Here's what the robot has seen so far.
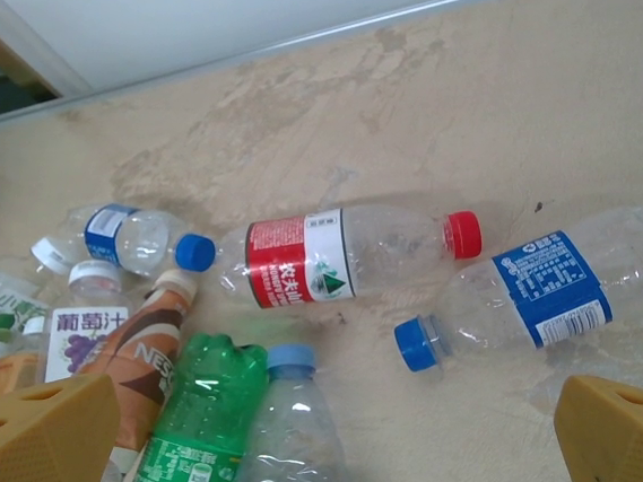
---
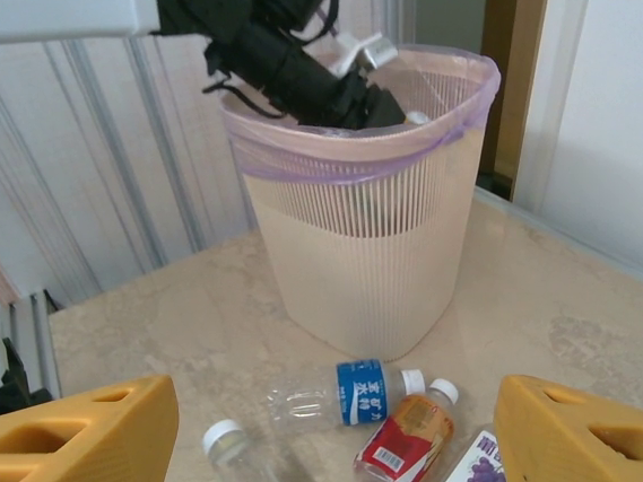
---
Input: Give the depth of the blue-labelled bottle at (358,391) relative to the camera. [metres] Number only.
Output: 0.441
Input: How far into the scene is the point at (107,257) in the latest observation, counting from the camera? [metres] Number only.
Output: 0.752
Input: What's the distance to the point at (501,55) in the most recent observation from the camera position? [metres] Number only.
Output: 1.981
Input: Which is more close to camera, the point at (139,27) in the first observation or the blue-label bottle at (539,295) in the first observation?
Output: blue-label bottle at (539,295) in the first observation
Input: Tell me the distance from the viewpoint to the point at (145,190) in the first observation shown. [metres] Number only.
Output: 0.483
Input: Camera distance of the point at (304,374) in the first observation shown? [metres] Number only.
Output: 0.287
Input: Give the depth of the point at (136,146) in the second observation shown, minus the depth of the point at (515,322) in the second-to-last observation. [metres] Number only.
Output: 0.459
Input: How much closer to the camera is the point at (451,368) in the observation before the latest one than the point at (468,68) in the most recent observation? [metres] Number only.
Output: 0.200
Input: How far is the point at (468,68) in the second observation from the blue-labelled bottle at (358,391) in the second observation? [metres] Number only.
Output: 0.363
